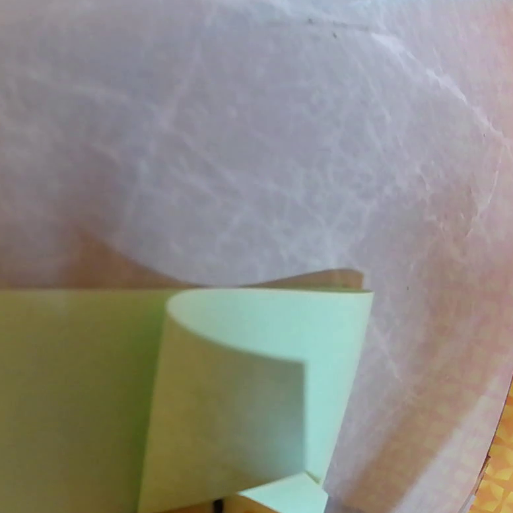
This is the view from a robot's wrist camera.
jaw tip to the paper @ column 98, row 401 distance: 3.8 cm.
